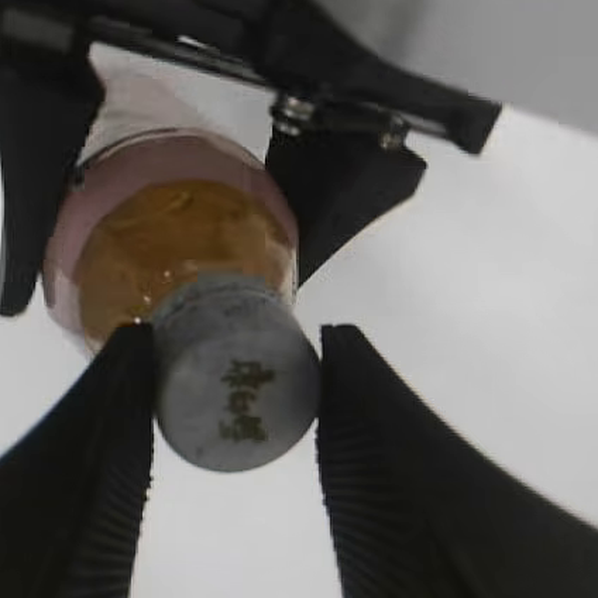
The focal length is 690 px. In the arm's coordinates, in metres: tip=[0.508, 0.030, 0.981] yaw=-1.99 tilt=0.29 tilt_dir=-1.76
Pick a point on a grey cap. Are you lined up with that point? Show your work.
Grey cap: pixel (240, 394)
Where the gripper would land: (239, 378)
Error right in the image: about -0.003 m
Error up in the image: about 0.005 m (as if seen from straight overhead; perspective puts the point's pixel below the landing spot)
Image right, in the arm's axes = (cos(yaw), sin(yaw)) = (cos(-1.99), sin(-1.99)) = (-0.407, -0.913)
Image up, in the arm's axes = (-sin(yaw), cos(yaw)) = (0.913, -0.407)
Move = error right * image right + error up * image up = -0.003 * (-0.407, -0.913) + 0.005 * (0.913, -0.407) = (0.006, 0.001) m
Goal = tip + move = (0.508, 0.030) + (0.006, 0.001) = (0.514, 0.031) m
Distance to move = sqrt(0.006^2 + 0.001^2) = 0.006 m
Lined up (within 0.02 m)? 0.006 < 0.02, so yes
